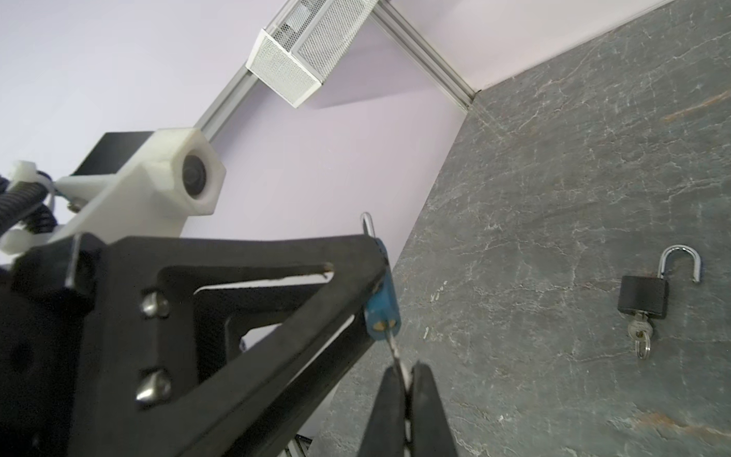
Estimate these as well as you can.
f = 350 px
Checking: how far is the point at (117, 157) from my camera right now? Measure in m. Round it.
approximately 0.16 m
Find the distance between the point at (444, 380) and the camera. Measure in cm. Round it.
approximately 42 cm
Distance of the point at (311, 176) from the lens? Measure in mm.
approximately 656 mm
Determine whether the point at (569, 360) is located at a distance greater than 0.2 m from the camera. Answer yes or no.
yes
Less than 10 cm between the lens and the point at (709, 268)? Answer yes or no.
no
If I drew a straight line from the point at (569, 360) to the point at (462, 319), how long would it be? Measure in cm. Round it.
approximately 15 cm
